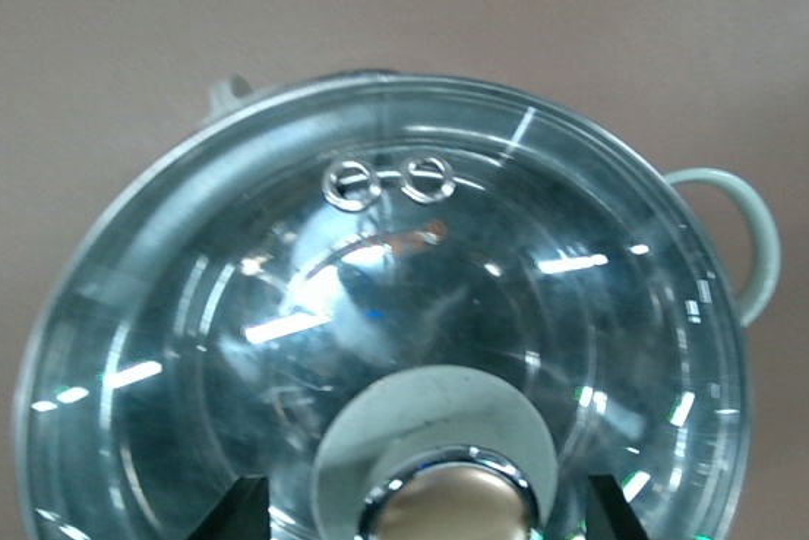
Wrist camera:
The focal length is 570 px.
**Question:** distance from fingertips to the lid at pixel (366, 226)? Round it.
**Answer:** approx. 9 cm

